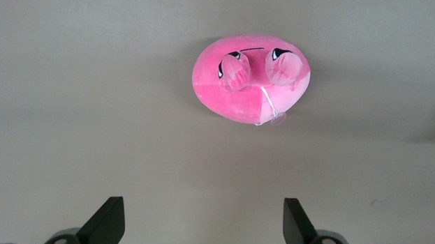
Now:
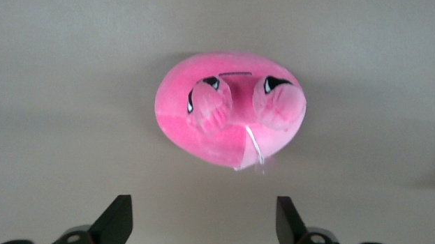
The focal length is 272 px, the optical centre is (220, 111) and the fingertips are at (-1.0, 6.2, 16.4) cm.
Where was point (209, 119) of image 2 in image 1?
[234, 79]
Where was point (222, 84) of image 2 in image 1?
[242, 56]
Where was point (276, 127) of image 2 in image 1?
[282, 84]
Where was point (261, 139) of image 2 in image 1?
[273, 97]
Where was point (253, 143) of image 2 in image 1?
[268, 101]
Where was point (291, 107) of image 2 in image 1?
[291, 67]
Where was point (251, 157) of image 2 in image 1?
[267, 112]
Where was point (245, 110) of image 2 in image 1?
[260, 75]
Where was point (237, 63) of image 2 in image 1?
[253, 41]
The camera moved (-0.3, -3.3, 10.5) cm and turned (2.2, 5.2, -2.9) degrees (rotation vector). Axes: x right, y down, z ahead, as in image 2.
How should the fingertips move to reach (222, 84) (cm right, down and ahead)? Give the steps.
Match in image 1: (242, 56)
Lens distortion: small, but the parallax is too slight for a reliable depth
Depth by eye ≈ 24.7 cm
Right of the camera = (x - centre x) * depth / focal length = (222 - 220) * 24.7 / 272 = 0.2 cm
Down from the camera = (y - centre y) * depth / focal length = (84 - 111) * 24.7 / 272 = -2.5 cm
From the fingertips = (right, down, depth) - fingertips = (0.2, -2.5, 24.7) - (-1.0, 6.2, 16.4) = (1.2, -8.7, 8.3) cm
If I closed now, would that point be between the fingertips? no
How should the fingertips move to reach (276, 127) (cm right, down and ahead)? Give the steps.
Match in image 1: (282, 84)
Lens distortion: small
Corrected for the turn = (282, 84) rotated by (-2.2, -5.2, 2.9) degrees = (257, 97)
Shift in y = 97 - 127 = -30 px
Pixels from centre = 97 - 111 = -14 px
Depth = (focal length * move down - pixels from centre * move ahead) / shift = (272 * (-3.3) - (-14) * 10.5) / (-30) = (-897.6 - (-147)) / (-30) = -750.6 / (-30) = 25.0 cm
Right of the camera = (x - centre x) * depth / focal length = (276 - 220) * 25.0 / 272 = 5.1 cm
Down from the camera = (y - centre y) * depth / focal length = (127 - 111) * 25.0 / 272 = 1.5 cm
From the fingertips = (right, down, depth) - fingertips = (5.1, 1.5, 25.0) - (-1.0, 6.2, 16.4) = (6.1, -4.7, 8.6) cm
If I closed now, would that point be between the fingertips? no
